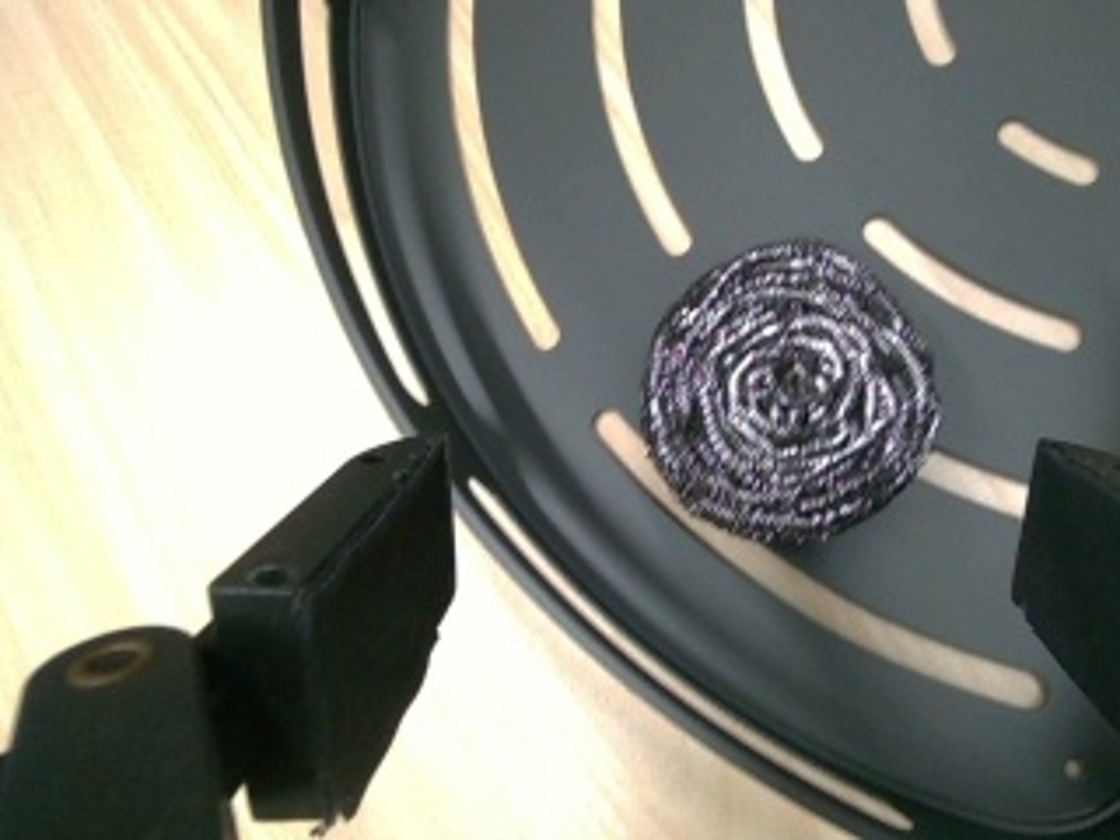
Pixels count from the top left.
Input: The dark slotted corner tray at (1086, 68) doesn't move. Which direction in the frame, up or down, does the round steel-wool scourer have to travel to reach it?
A) down B) up
Output: B
Input: Hey, quick question: would the round steel-wool scourer be narrow enough for the gripper if the fingers open to 0.03 metres?
A) No B) Yes
Output: A
Input: Moving the round steel-wool scourer toward the dark slotted corner tray at (1086, 68): is that a move to the left or to the right in this view?
A) left B) right
Output: B
